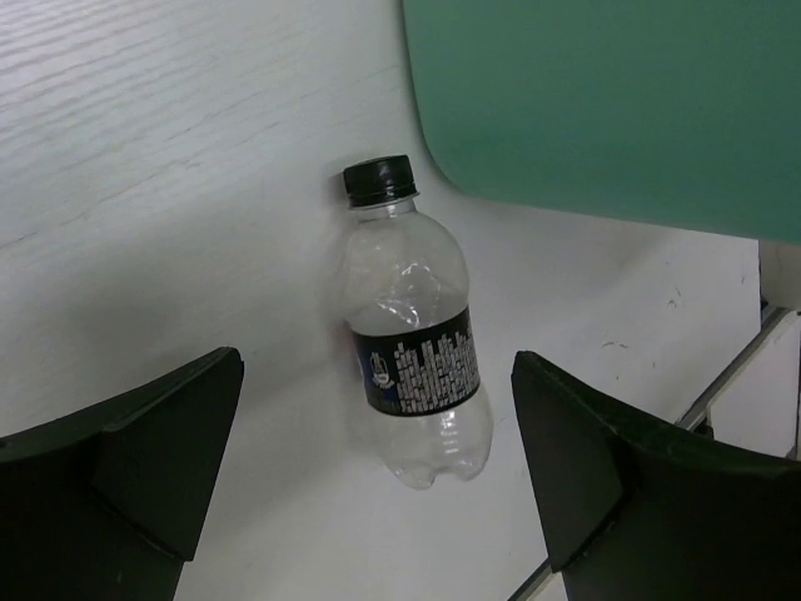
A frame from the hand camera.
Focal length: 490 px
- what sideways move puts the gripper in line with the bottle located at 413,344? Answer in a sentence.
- With respect to the gripper tips, the lateral displacement of the bottle located at 413,344 is 1.5 cm right.
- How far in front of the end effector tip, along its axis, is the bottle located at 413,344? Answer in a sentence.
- The forward distance from the fingertips along the approach axis to the bottle located at 413,344 is 3.9 cm.
